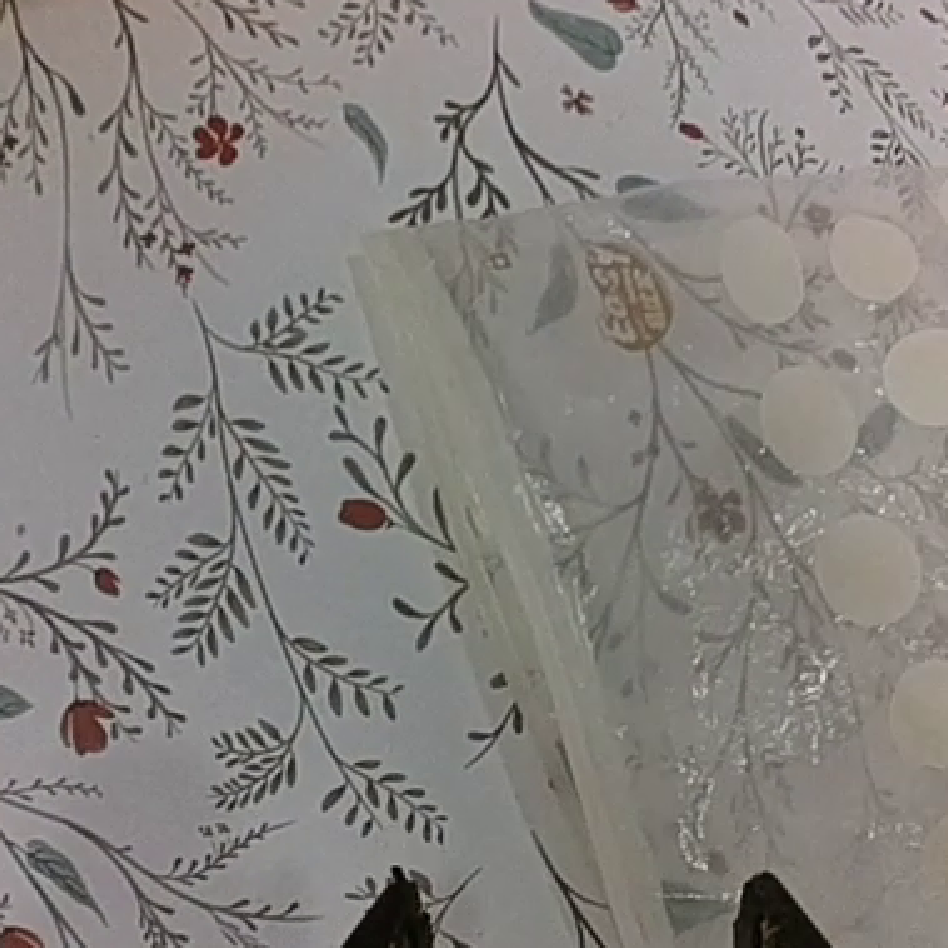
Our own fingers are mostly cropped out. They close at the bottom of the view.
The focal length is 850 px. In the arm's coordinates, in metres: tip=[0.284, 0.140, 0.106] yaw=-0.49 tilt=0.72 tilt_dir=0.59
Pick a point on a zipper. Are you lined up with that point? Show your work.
Zipper: at (479, 546)
Going straight down, the gripper lands at: (413, 783)
Error right in the picture ≈ 0.016 m
Error up in the picture ≈ 0.055 m
Picture right, in the arm's axes = (cos(yaw), sin(yaw)) = (cos(-0.49), sin(-0.49)) = (0.882, -0.471)
Picture up, in the arm's axes = (-sin(yaw), cos(yaw)) = (0.471, 0.882)
Move = error right × picture right + error up × picture up = 0.016 × (0.882, -0.471) + 0.055 × (0.471, 0.882) = (0.040, 0.041) m
Goal = tip + move = (0.284, 0.140) + (0.040, 0.041) = (0.324, 0.181) m
Distance to move = √(0.040² + 0.041²) = 0.057 m
Lined up (within 0.02 m)? 0.057 ≥ 0.02, so no
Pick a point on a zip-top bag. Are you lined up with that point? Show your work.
Zip-top bag: at (891, 484)
Going straight down, the gripper lands at: (413, 783)
Error right in the picture ≈ 0.146 m
Error up in the picture ≈ 0.075 m
Picture right, in the arm's axes = (cos(yaw), sin(yaw)) = (cos(-0.49), sin(-0.49)) = (0.882, -0.471)
Picture up, in the arm's axes = (-sin(yaw), cos(yaw)) = (0.471, 0.882)
Move = error right × picture right + error up × picture up = 0.146 × (0.882, -0.471) + 0.075 × (0.471, 0.882) = (0.164, -0.003) m
Goal = tip + move = (0.284, 0.140) + (0.164, -0.003) = (0.448, 0.137) m
Distance to move = √(0.164² + (-0.003)²) = 0.164 m
Lined up (within 0.02 m)? 0.164 ≥ 0.02, so no
